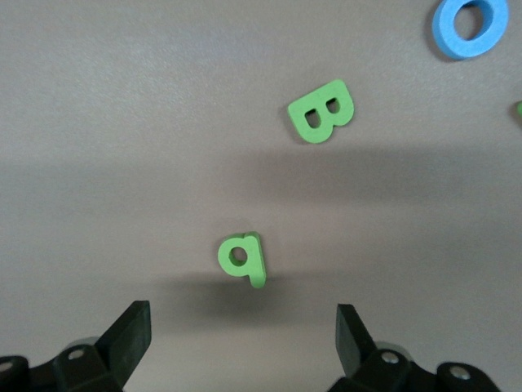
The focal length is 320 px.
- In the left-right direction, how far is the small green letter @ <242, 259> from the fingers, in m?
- For the small green letter @ <242, 259>: 0.002 metres to the left.
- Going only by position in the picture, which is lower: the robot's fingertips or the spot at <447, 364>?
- In the picture, the spot at <447, 364> appears lower than the robot's fingertips.
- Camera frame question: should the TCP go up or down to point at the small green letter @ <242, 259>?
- Up, in the image.
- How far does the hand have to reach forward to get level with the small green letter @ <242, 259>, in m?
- That'd be 0.026 metres.
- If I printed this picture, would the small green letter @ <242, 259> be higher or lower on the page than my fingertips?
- The small green letter @ <242, 259> is higher in the picture.
